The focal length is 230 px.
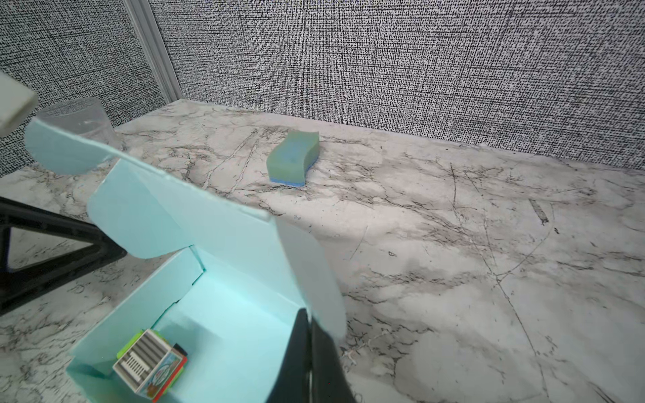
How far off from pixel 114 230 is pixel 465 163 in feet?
1.44

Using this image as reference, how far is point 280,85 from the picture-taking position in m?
0.56

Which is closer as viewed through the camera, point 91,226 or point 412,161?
point 91,226

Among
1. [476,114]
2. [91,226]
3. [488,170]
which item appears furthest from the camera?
[476,114]

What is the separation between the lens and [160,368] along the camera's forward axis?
158 mm

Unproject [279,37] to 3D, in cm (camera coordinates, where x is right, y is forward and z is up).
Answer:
(-7.3, 49.5, 32.0)

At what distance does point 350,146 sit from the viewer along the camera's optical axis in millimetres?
421

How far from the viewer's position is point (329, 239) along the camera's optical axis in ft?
0.88

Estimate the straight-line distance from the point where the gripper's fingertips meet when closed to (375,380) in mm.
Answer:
121

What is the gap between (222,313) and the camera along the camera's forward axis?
20.6 centimetres

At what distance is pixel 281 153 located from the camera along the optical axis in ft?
1.15

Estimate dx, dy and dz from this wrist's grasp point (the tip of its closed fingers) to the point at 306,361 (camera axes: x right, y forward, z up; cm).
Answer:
(-0.1, -2.8, 0.4)

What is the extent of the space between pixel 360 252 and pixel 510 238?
0.17 meters

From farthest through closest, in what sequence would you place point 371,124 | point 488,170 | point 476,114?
1. point 371,124
2. point 476,114
3. point 488,170

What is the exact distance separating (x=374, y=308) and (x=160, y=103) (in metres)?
0.79

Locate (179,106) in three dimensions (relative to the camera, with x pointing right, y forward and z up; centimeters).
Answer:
(-36.3, 61.4, 22.1)

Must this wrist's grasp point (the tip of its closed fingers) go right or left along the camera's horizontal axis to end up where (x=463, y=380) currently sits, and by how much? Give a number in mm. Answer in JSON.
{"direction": "right", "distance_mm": 113}

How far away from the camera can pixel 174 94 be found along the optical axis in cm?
68.9

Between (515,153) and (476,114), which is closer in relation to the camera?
(515,153)

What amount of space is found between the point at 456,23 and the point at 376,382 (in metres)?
0.47

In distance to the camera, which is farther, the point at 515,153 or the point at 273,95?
the point at 273,95

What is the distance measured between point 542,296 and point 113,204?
35.3cm

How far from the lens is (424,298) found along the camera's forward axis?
21.3 centimetres

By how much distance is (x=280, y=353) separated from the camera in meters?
0.18

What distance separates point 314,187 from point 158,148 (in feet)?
1.10

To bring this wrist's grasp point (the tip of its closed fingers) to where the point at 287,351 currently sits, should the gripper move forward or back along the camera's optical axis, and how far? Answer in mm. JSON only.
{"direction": "back", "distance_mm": 24}

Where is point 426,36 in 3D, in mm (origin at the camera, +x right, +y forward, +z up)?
(196, 391, 255)
